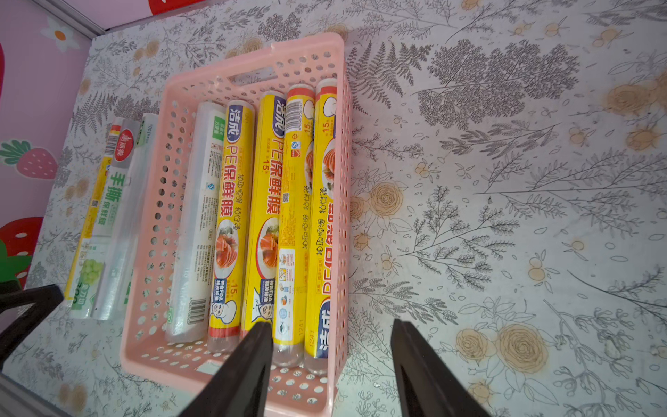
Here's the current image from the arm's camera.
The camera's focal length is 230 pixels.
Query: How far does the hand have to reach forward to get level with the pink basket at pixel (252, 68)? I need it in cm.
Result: Measured along the approach axis, the fingertips are short of the pink basket at pixel (252, 68) by 25.8cm.
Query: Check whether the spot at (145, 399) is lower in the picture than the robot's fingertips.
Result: Yes.
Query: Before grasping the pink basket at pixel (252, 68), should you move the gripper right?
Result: No
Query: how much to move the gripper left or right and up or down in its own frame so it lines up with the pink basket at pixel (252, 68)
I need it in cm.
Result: The sideways and vertical offset from the gripper's axis to the pink basket at pixel (252, 68) is 9.5cm to the left and 9.9cm up.
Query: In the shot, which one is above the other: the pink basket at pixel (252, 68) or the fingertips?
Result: In the shot, the pink basket at pixel (252, 68) is above the fingertips.
